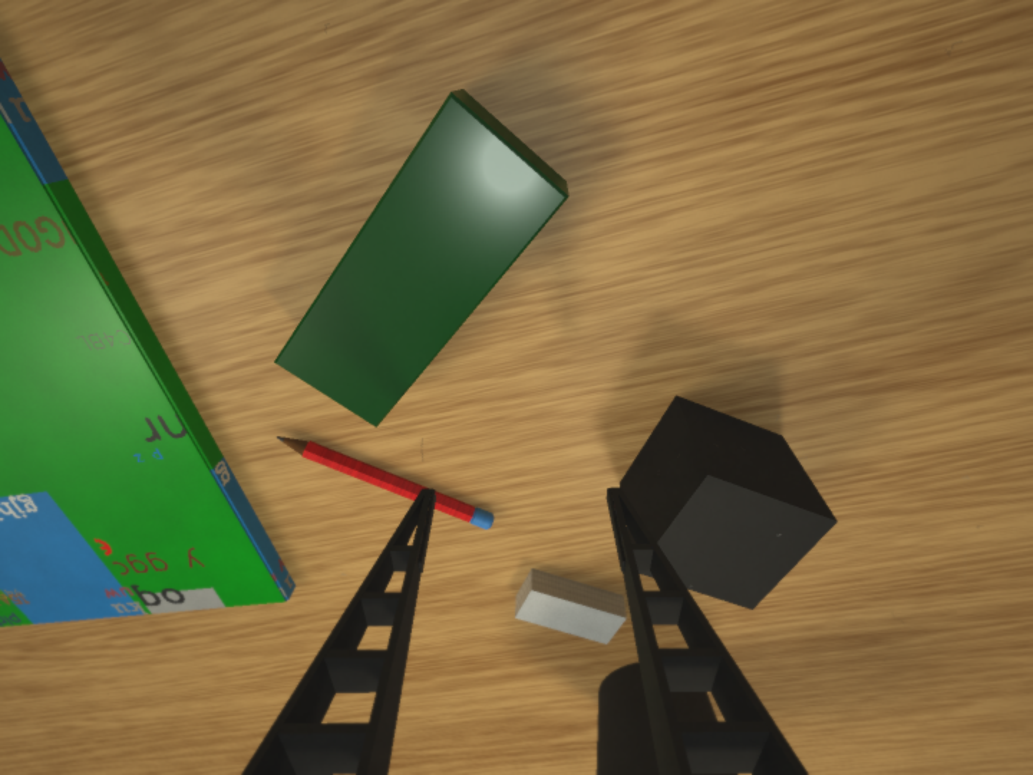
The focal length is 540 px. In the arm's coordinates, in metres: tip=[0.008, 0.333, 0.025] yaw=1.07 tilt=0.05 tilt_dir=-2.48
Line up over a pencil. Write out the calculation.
Pencil: pixel (388, 481)
Where the gripper would land: (526, 410)
Error right in the image: about -0.055 m
Error up in the image: about -0.031 m
Image right, in the arm's axes = (cos(yaw), sin(yaw)) = (cos(1.07), sin(1.07)) = (0.480, 0.877)
Image up, in the arm's axes = (-sin(yaw), cos(yaw)) = (-0.877, 0.480)
Move = error right * image right + error up * image up = -0.055 * (0.480, 0.877) + (-0.031) * (-0.877, 0.480) = (0.001, -0.063) m
New position = tip + move = (0.008, 0.333) + (0.001, -0.063) = (0.009, 0.270) m
Distance to move = sqrt(0.001^2 + (-0.063)^2) = 0.063 m
Lined up before moving (within 0.02 m)? 0.063 >= 0.02, so no
